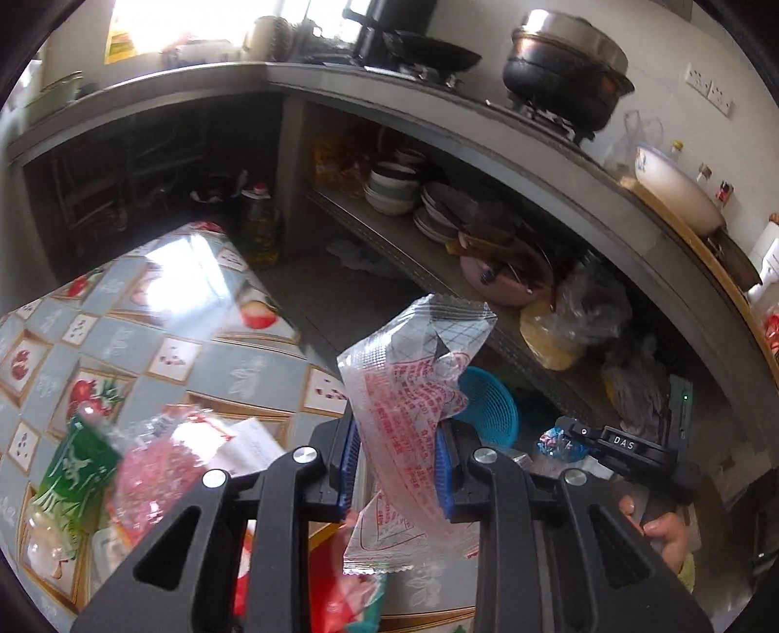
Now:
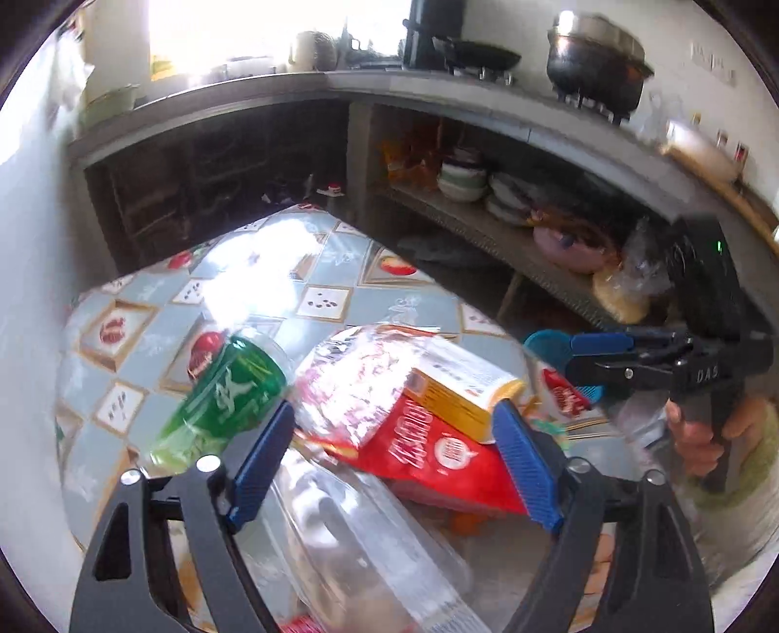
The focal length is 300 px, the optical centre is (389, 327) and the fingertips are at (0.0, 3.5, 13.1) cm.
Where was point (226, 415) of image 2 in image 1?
[74, 485]
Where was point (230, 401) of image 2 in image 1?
[75, 474]
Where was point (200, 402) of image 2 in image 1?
[57, 469]
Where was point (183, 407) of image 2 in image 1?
[49, 469]
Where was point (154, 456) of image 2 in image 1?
[34, 508]
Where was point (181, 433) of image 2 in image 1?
[48, 493]
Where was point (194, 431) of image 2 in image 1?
[54, 495]
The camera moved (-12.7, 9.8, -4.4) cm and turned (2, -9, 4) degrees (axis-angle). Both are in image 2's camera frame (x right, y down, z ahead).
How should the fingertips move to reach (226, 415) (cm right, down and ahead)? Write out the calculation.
Match in image 1: (74, 485)
Lens distortion: too large to triangulate
Depth ≈ 19.6 cm
Right of the camera ≈ -12.4 cm
Down from the camera ≈ 6.7 cm
Offset = (right, down, depth) - fingertips = (-12.4, 6.7, 19.6) - (0.0, 3.5, 13.1) = (-12.4, 3.2, 6.5) cm
Between the fingers? no
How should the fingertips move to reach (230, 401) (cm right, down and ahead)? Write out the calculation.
Match in image 1: (75, 474)
Lens distortion: too large to triangulate
Depth ≈ 20.3 cm
Right of the camera ≈ -12.3 cm
Down from the camera ≈ 5.8 cm
Offset = (right, down, depth) - fingertips = (-12.3, 5.8, 20.3) - (0.0, 3.5, 13.1) = (-12.3, 2.3, 7.2) cm
Between the fingers? no
